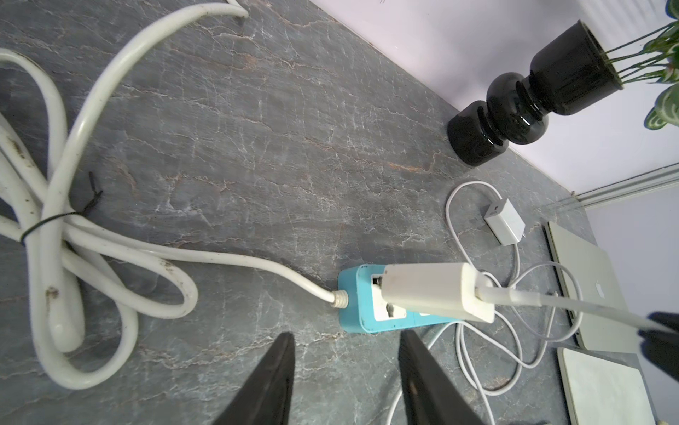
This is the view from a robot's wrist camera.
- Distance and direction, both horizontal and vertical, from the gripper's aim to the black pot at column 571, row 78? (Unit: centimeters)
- You'd go 26.9 centimetres to the right and 9.0 centimetres up.
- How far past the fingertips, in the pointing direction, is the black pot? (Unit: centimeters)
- 25.1 centimetres in the pointing direction.
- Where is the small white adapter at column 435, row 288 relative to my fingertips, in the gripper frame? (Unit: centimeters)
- The TCP reaches the small white adapter at column 435, row 288 after a tool-frame translation of 6.2 centimetres to the right, 2.8 centimetres down and 5.8 centimetres forward.
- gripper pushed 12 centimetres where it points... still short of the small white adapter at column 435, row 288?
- No
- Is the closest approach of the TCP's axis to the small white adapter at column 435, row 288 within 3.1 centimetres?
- No
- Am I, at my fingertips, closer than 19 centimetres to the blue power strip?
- Yes
